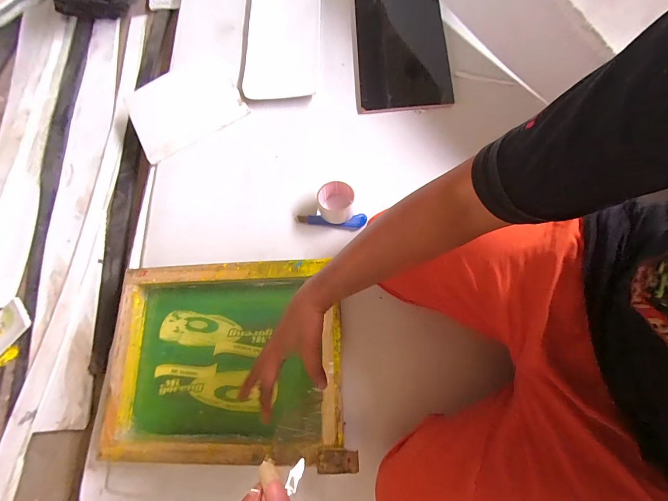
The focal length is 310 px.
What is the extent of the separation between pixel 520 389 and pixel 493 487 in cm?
12.8

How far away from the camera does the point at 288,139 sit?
0.755 meters

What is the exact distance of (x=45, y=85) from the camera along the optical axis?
2.909 feet

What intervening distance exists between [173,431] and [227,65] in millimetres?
856

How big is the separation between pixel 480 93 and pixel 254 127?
1.776 feet

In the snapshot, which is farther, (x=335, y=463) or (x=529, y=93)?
(x=529, y=93)

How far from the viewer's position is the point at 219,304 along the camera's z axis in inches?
26.35

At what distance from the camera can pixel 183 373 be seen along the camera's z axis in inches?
25.14

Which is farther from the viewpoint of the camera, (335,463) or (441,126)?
(441,126)

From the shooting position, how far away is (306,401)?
0.572 meters

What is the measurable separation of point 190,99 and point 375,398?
2.782 feet

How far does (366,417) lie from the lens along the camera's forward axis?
0.632 m

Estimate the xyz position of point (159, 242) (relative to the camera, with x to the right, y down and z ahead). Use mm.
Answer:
(-399, -20, 711)

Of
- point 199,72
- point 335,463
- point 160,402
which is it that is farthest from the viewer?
point 199,72

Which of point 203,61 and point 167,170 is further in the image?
point 203,61

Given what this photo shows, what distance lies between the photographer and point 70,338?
0.720 metres

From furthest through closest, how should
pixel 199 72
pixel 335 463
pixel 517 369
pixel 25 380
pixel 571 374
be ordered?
pixel 199 72, pixel 25 380, pixel 335 463, pixel 517 369, pixel 571 374

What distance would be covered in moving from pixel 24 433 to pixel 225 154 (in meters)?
0.742

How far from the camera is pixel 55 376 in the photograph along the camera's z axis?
693mm

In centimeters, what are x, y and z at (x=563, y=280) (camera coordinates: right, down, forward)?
(30.2, 4.0, 41.0)

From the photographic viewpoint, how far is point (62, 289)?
0.751 meters

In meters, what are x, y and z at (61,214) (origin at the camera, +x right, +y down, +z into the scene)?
(-0.713, -0.095, 0.813)

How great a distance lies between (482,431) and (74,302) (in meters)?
0.896
